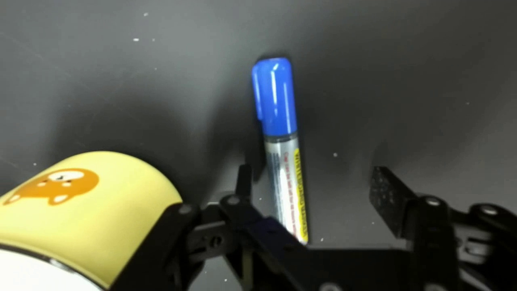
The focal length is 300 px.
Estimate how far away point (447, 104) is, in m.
0.161
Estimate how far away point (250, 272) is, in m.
0.102
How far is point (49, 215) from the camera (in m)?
0.108
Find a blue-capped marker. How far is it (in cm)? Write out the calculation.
Location: (285, 154)
Endpoints: (265, 154), (299, 150)
Apparent size = √((299 - 265)² + (154 - 150)²) = 34 px
Real size ≈ 1.8 cm
Distance = focal length · real size / apparent size = 300 · 1.8 / 34 = 15.9 cm
